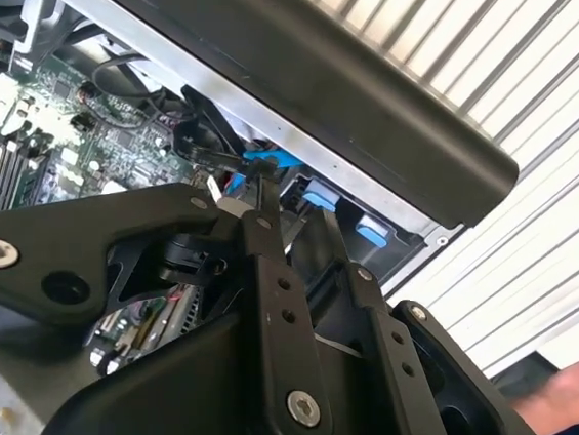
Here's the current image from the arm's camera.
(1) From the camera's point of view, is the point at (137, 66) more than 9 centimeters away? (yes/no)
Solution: yes
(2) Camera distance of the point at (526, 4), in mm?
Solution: 275 millimeters
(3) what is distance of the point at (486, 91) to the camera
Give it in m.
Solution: 0.31 meters
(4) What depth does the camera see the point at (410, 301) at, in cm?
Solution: 12 centimeters
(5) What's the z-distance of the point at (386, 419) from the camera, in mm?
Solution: 76 millimeters
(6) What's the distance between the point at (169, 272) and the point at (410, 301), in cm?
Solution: 7 centimeters
